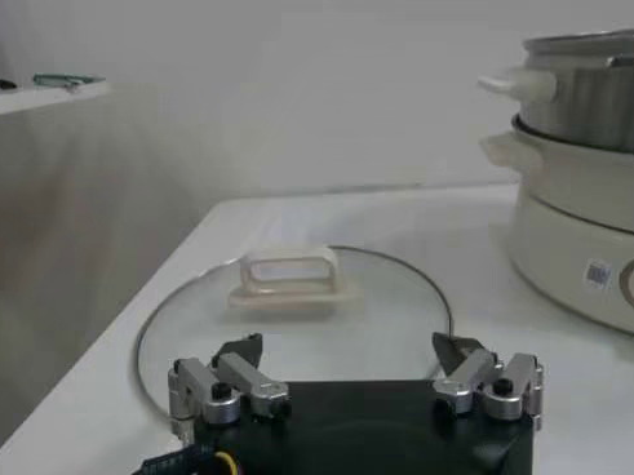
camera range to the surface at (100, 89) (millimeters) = 566
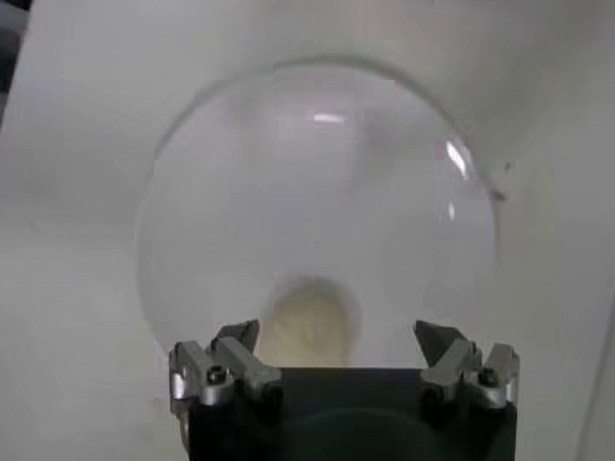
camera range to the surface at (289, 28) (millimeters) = 369
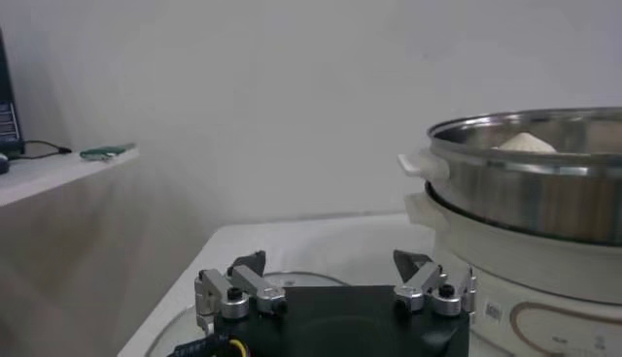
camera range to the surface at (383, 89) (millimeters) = 636
